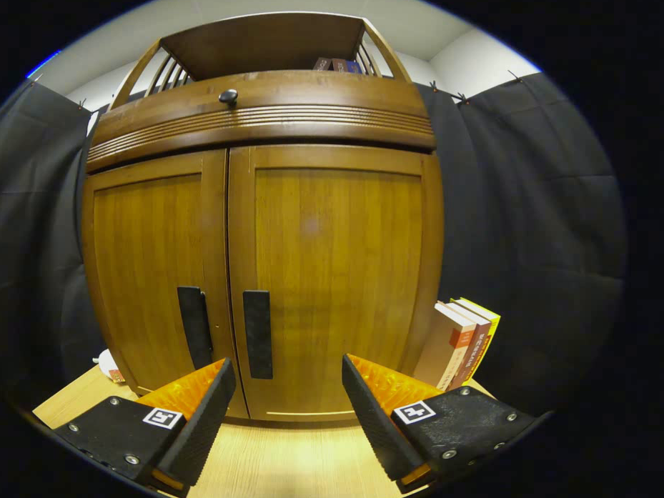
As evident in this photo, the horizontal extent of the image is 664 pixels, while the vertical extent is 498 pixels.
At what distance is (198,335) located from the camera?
24.0cm

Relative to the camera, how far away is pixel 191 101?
0.221 metres

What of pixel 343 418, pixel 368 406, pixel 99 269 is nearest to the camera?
pixel 368 406

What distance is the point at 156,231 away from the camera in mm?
243

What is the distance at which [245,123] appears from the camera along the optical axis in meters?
0.242

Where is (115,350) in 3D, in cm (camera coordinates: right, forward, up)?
(-40.2, 24.7, -22.9)

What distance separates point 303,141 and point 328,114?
58mm

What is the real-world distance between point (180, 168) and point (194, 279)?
0.175 metres

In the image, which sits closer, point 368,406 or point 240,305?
point 368,406

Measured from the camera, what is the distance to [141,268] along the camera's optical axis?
244mm

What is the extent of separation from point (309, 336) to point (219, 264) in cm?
16.4

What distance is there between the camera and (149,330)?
258 millimetres

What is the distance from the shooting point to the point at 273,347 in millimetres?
291

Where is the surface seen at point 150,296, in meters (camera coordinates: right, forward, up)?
(-0.262, 0.252, -0.081)

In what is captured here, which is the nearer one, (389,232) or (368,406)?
(368,406)

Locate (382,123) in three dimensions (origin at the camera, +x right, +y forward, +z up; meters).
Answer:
(0.080, 0.271, 0.196)

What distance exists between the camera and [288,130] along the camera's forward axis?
0.827ft

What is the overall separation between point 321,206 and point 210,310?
0.218 meters

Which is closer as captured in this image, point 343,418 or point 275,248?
point 275,248

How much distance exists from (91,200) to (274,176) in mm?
314

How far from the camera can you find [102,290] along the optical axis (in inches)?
9.08

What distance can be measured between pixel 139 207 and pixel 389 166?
1.152ft

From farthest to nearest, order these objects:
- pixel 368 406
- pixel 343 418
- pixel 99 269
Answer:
pixel 343 418 → pixel 99 269 → pixel 368 406
